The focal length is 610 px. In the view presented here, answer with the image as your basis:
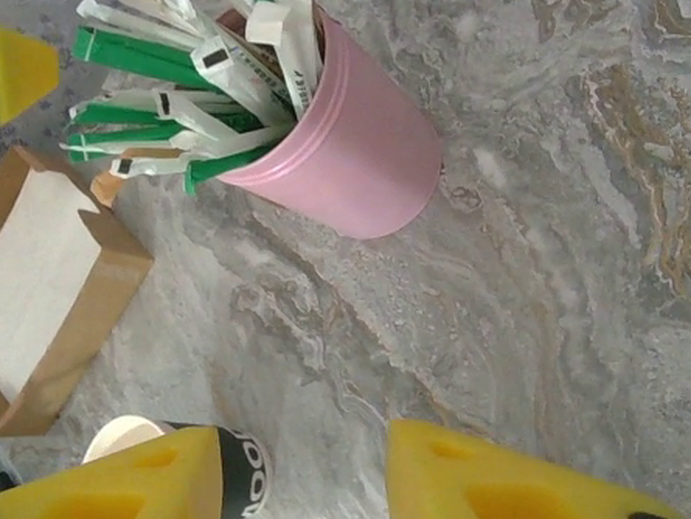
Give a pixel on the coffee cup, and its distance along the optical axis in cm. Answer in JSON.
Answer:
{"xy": [246, 477], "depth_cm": 40.9}

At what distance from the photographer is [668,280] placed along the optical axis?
0.346 m

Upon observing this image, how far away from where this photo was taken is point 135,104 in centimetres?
29.9

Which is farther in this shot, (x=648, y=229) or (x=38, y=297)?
(x=38, y=297)

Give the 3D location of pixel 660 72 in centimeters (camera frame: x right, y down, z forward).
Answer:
(18.7, -11.2, 36.7)

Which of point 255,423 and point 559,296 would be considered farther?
point 255,423

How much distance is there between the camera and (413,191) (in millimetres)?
402

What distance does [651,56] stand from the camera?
37.1cm

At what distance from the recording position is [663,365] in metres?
0.340

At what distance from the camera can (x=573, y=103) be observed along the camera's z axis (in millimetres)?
388

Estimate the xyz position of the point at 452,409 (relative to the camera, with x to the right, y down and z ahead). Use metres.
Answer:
(0.066, 0.092, 0.389)

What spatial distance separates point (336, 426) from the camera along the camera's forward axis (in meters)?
0.424

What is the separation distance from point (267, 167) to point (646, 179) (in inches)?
8.66

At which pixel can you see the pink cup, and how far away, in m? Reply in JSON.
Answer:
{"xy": [342, 143], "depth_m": 0.319}

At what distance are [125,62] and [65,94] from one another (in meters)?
0.430

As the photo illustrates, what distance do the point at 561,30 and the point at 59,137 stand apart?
0.563 meters

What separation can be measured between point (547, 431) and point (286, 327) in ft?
0.630

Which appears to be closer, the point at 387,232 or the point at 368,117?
the point at 368,117

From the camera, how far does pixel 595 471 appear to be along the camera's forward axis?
1.135ft
